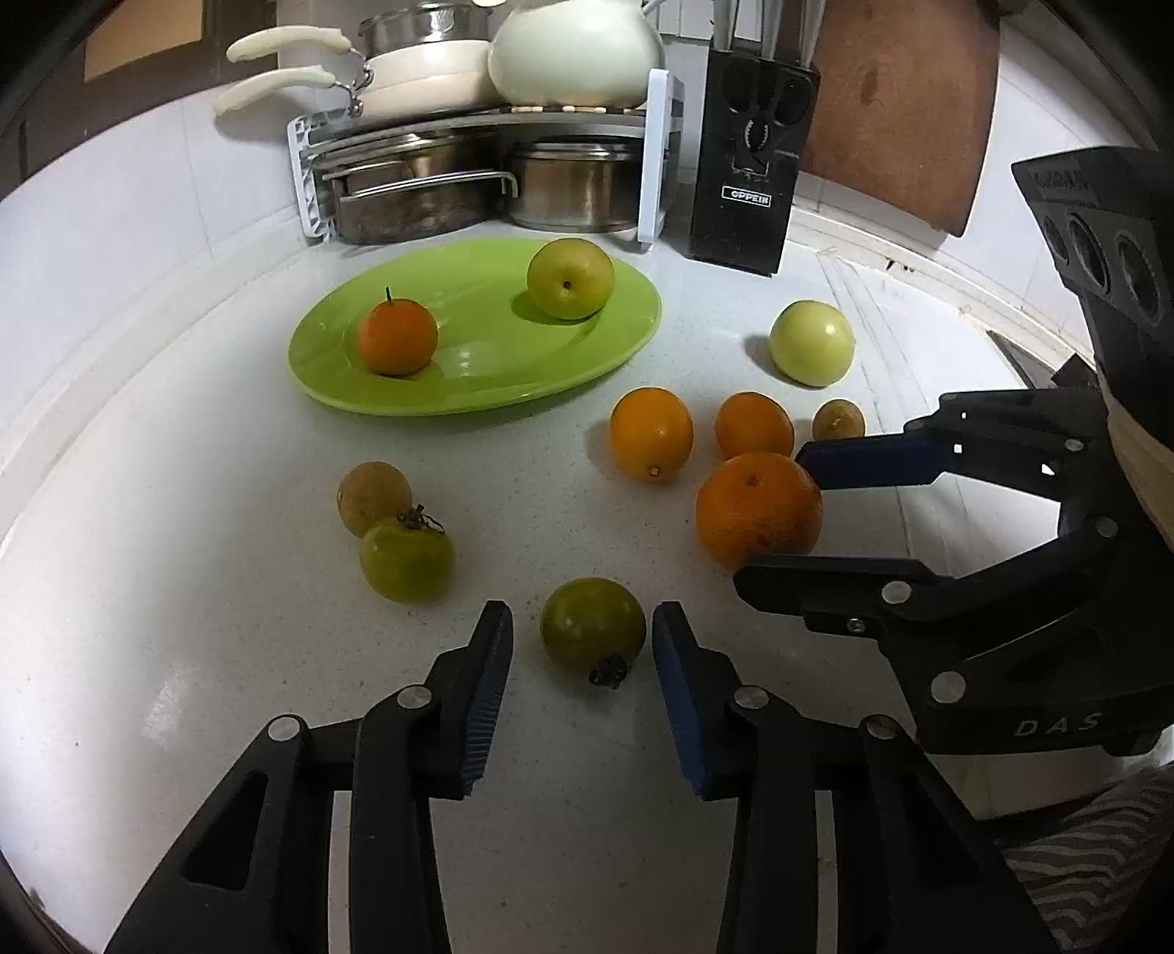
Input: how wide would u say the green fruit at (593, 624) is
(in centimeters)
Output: Approx. 2.8 centimetres.
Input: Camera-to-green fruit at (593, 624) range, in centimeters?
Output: Approx. 11.1 centimetres.
